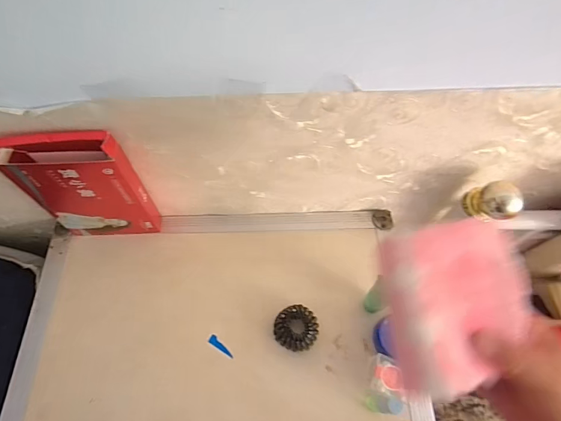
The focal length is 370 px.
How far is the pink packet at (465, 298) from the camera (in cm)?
29.0
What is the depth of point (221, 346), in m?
0.548
